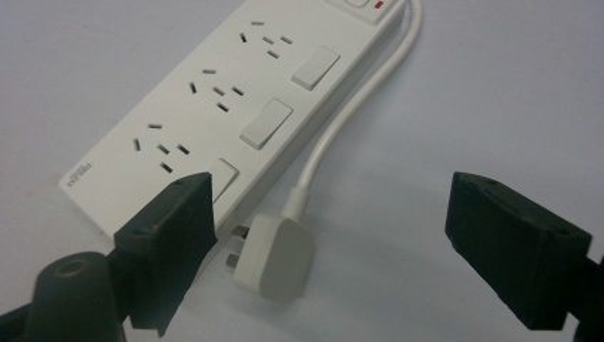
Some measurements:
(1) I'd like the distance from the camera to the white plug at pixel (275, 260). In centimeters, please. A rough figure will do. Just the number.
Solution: 13
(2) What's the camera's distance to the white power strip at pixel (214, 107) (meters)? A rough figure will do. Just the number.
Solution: 0.17
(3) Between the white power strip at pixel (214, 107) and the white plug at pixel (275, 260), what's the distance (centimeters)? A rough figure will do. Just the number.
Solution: 9
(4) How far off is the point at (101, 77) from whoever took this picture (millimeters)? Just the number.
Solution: 214
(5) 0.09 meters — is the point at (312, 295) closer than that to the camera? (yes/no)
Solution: No
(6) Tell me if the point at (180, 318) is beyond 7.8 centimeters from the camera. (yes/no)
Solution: Yes
